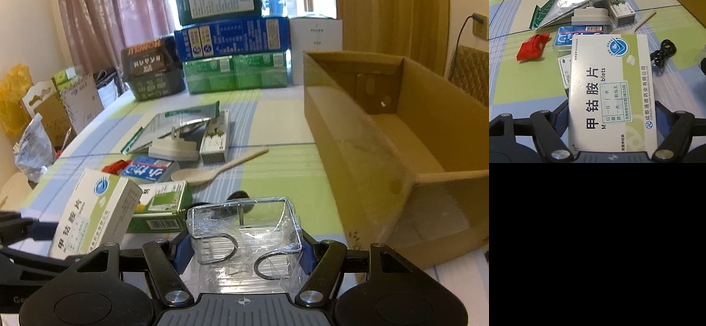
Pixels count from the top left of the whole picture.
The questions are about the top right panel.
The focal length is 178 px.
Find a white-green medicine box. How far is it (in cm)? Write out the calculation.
Location: (611, 89)
Edges: (569, 95), (653, 95)
Size in pixels = 653 - 569 = 84 px
Actual size ≈ 6.7 cm
Distance = focal length × actual size / size in pixels = 178 × 6.7 / 84 = 14.2 cm
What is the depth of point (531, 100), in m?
0.233
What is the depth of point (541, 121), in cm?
8.6
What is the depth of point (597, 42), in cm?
15.5
